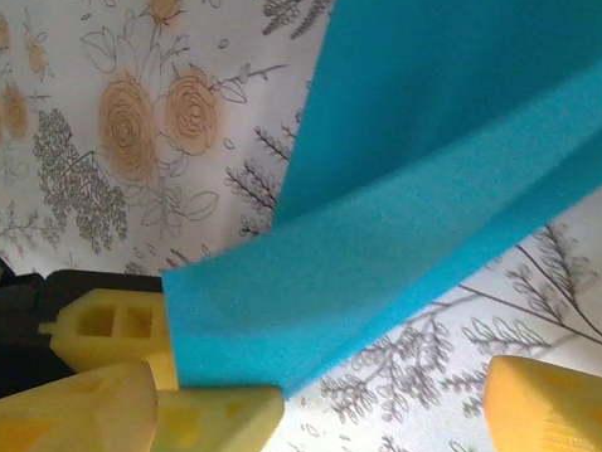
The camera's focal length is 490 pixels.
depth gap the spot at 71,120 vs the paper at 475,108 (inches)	4.6
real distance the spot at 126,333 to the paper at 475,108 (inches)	4.3
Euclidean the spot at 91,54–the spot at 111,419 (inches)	6.4
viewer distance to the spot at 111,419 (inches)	3.1
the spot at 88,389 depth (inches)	3.2
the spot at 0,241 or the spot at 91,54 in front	spot at 91,54
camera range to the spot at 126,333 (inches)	5.5
